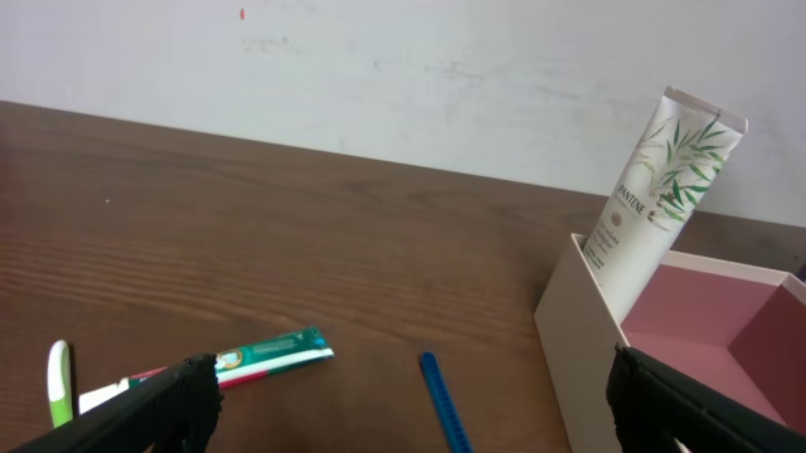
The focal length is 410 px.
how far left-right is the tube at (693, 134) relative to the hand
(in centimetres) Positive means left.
-16.5
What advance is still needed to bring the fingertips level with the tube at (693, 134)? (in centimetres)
16.3
